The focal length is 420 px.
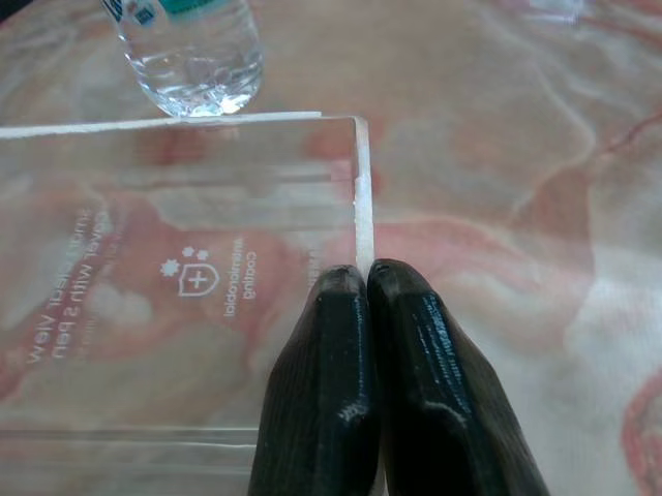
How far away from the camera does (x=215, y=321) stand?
12.1 centimetres

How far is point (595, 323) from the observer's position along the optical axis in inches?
4.57

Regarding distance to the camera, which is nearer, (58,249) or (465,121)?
(58,249)

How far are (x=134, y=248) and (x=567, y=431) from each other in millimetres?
136

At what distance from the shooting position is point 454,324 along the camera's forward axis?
0.237 feet

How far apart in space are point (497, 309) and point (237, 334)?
0.245 feet

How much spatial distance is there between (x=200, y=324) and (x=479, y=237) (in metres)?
0.091

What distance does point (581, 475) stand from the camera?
9.4 cm

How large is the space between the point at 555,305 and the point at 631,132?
88mm

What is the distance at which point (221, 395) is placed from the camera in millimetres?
110

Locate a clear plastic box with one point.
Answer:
(176, 278)

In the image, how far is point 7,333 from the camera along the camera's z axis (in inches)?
4.82

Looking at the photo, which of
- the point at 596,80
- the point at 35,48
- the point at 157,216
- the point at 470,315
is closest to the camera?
the point at 470,315

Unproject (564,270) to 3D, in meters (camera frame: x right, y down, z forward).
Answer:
(0.070, 0.008, 0.127)

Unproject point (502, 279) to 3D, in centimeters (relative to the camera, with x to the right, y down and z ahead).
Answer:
(5.1, 1.1, 12.7)

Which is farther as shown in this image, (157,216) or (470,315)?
(157,216)

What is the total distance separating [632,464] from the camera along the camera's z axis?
0.095 meters

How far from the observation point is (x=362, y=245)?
135 millimetres
